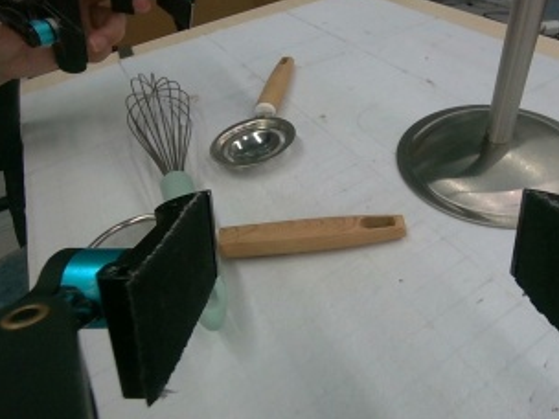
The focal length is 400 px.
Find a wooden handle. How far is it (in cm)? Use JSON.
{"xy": [333, 232], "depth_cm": 24.7}
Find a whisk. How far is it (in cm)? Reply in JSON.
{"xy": [157, 101], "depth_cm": 44.1}
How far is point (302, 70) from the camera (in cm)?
45.7
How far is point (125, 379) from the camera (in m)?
0.067
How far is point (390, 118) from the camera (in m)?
0.365
